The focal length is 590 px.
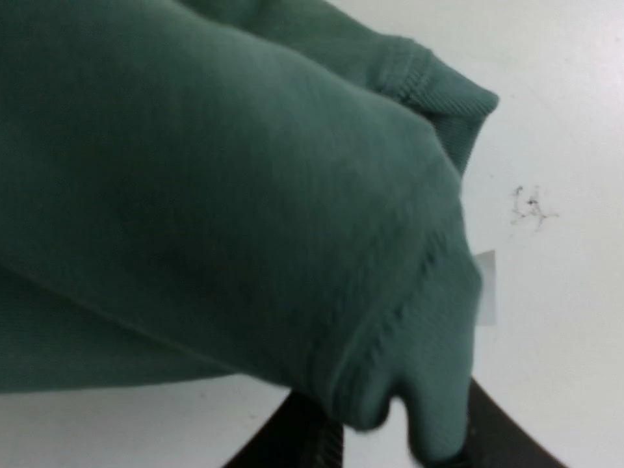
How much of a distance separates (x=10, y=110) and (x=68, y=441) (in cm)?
9.8

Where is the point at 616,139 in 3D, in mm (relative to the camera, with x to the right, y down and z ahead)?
(88, -28, 165)

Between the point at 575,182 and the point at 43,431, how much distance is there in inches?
6.71

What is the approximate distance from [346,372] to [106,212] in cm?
6.4

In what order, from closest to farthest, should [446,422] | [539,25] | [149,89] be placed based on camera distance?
[446,422] → [149,89] → [539,25]

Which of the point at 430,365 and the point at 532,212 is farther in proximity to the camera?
the point at 532,212

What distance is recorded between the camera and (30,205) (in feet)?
0.446

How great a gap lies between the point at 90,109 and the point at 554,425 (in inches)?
6.24

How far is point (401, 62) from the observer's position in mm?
157

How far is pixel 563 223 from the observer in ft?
0.555

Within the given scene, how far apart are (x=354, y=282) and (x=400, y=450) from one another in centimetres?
9.5

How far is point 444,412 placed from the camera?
0.089m

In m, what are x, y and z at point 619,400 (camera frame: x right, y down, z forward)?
(0.097, 0.053, 0.179)

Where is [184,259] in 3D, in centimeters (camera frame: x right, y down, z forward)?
(-2.7, 0.5, 12.7)

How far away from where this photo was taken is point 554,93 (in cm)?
16.2

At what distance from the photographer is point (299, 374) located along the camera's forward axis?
11.1cm

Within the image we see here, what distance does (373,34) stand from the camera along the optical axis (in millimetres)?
156

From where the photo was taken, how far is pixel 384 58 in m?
0.157

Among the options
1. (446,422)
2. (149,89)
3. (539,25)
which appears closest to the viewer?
(446,422)

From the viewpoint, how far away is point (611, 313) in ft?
0.572

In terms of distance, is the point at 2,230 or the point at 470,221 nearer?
the point at 2,230

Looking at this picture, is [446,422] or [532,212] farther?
[532,212]

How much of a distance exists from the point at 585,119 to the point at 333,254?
0.098m
